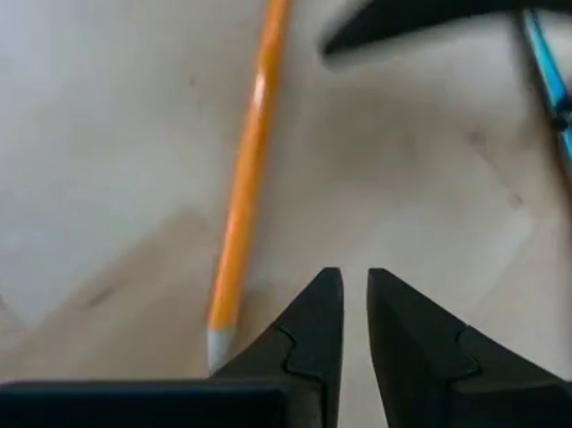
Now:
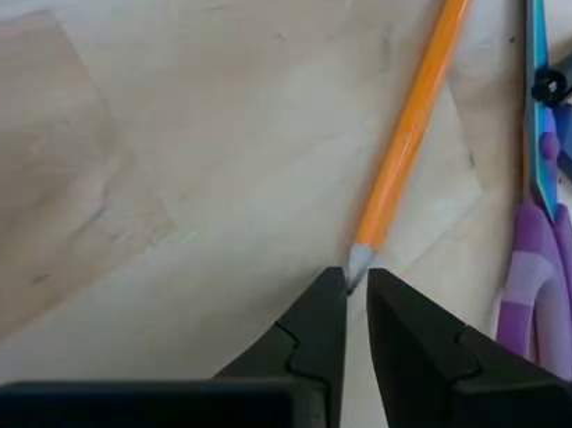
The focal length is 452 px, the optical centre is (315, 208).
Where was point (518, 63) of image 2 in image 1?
[539, 106]
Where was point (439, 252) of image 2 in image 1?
[508, 282]
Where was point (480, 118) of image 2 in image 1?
[516, 162]
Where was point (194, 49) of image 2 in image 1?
[277, 195]
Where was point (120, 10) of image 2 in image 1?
[230, 189]
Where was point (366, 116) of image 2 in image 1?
[411, 196]
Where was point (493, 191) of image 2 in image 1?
[548, 217]
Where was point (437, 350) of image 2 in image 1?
on the gripper
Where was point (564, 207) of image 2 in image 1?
out of view
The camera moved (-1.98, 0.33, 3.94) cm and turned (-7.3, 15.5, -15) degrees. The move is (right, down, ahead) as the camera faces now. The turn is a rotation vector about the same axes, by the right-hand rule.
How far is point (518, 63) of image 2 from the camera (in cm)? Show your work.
Same point in image 1: (539, 106)
Lens distortion: small
Corrected for the turn = (539, 106) rotated by (7.3, -15.5, 15) degrees = (431, 100)
Disparity in x = 431 − 518 = -87 px
Pixels from centre = 431 − 315 = 116 px
Depth = (focal length × move right − pixels from centre × move ahead) / disparity = (452 × (-1.98) − 116 × 3.94) / (-87) = (-894.96 − 457.04) / (-87) = -1352 / (-87) = 15.5 cm
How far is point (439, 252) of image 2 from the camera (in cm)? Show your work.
Same point in image 1: (508, 282)
Lens distortion: small
Corrected for the turn = (508, 282) rotated by (7.3, -15.5, 15) degrees = (359, 249)
Disparity in x = 359 − 439 = -80 px
Pixels from centre = 359 − 315 = 44 px
Depth = (focal length × move right − pixels from centre × move ahead) / disparity = (452 × (-1.98) − 44 × 3.94) / (-80) = (-894.96 − 173.36) / (-80) = -1068.32 / (-80) = 13.4 cm
